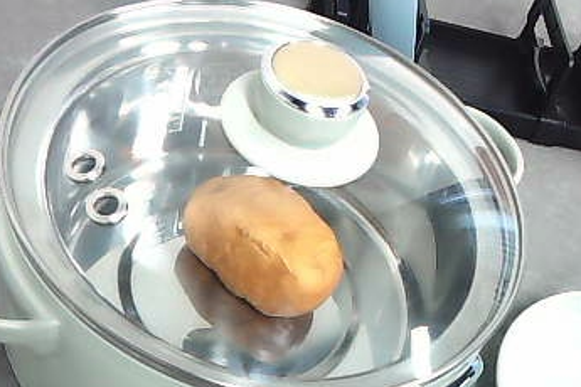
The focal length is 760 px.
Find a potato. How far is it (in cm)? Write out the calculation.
Position in the image: (253, 229)
Endpoints: (205, 183), (322, 300)
Size in pixels = √((322 - 205)² + (300 - 183)²) = 165 px
Actual size ≈ 8.9 cm
Distance from the camera = focal length · actual size / size in pixels = 760 · 8.9 / 165 = 41.0 cm
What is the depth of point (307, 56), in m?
0.32
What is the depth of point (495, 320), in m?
0.34
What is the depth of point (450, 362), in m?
0.32
